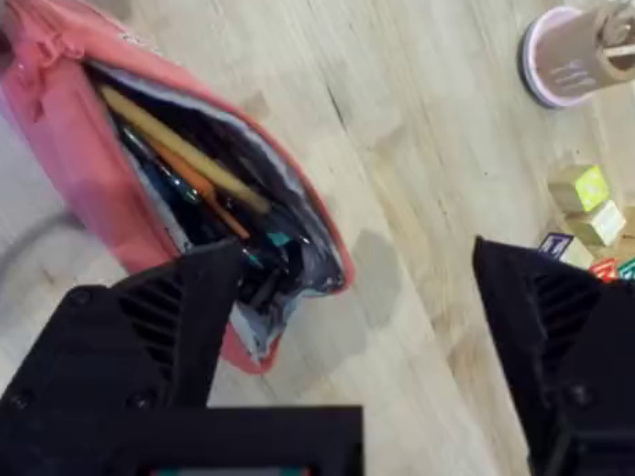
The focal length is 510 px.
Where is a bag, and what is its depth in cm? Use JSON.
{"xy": [83, 64], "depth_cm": 22.7}
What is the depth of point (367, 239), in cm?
37.6
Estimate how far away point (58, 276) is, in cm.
30.2
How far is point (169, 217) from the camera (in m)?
0.25
